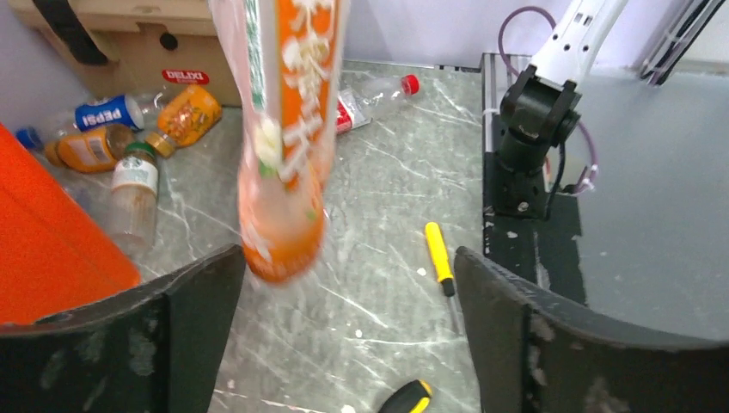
**Question:** What forward distance along the approach axis separates the fingertips from the screwdriver at pixel [433, 237]?
**Answer:** 18.6 centimetres

**Question:** Is the screwdriver at pixel [433, 237] to the gripper's left or to its right?
**Answer:** right

